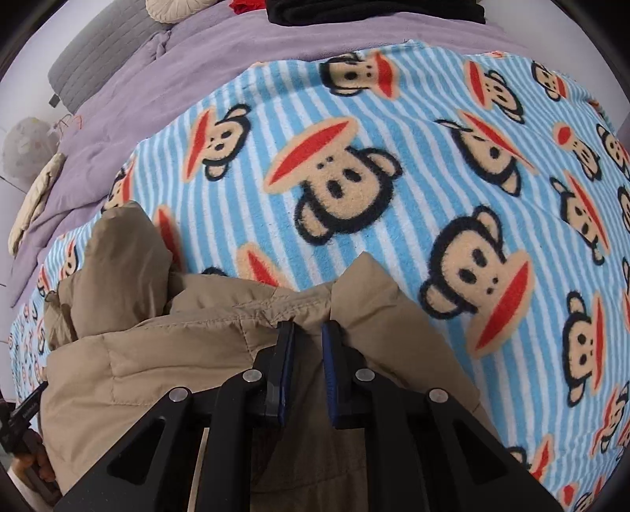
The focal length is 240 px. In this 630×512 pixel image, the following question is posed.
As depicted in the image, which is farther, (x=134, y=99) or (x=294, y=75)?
(x=134, y=99)

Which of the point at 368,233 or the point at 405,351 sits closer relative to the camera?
the point at 405,351

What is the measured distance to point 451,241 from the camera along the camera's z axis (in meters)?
0.12

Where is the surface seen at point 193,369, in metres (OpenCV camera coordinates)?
(-0.054, 0.047, 0.098)

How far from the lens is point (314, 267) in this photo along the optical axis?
13.1 centimetres

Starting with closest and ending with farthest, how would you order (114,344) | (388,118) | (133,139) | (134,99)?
(114,344) < (388,118) < (133,139) < (134,99)

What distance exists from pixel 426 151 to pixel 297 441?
0.589 feet

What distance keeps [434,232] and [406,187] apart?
3.2cm

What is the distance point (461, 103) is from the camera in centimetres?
14.4

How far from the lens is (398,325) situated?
10.3 cm

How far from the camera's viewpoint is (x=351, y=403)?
65 mm

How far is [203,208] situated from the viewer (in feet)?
0.54

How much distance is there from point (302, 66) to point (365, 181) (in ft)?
0.42

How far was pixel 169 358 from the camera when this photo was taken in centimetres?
9.9

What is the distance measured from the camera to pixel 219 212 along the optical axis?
156 mm

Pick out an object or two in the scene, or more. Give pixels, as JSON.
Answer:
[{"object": "grey headboard", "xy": [98, 51]}]

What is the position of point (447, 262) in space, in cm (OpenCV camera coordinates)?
(7.7, -0.4, 11.9)

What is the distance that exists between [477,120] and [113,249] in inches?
10.93
